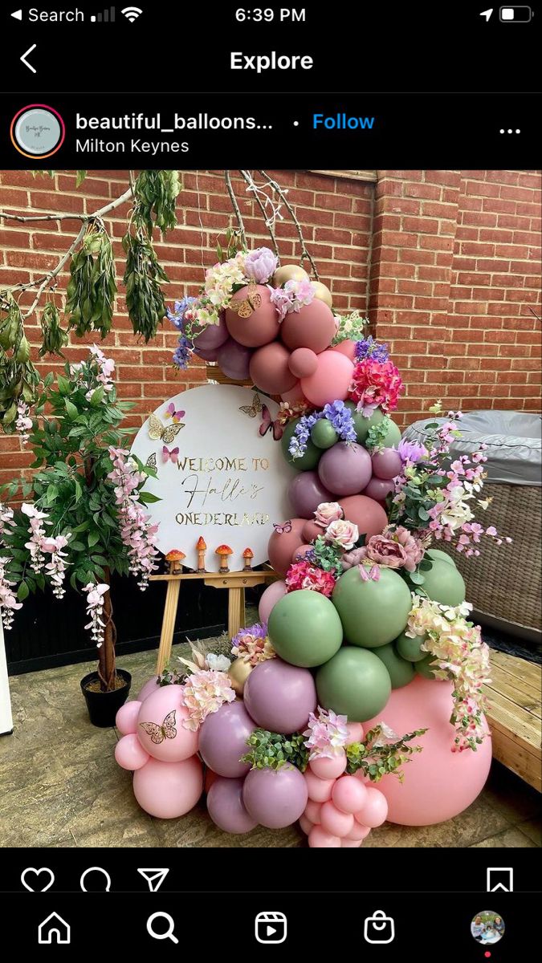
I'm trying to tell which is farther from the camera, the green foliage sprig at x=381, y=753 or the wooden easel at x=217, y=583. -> wooden easel
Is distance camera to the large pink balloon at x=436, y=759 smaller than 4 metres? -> yep
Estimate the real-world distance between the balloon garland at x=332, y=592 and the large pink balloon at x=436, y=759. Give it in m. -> 0.7
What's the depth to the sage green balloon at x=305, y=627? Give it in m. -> 2.1
